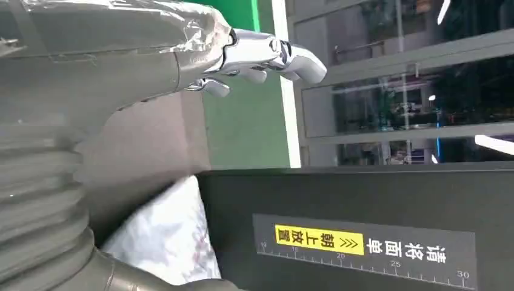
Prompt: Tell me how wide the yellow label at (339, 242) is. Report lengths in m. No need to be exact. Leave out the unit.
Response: 0.02

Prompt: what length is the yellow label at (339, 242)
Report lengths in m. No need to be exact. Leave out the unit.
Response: 0.09

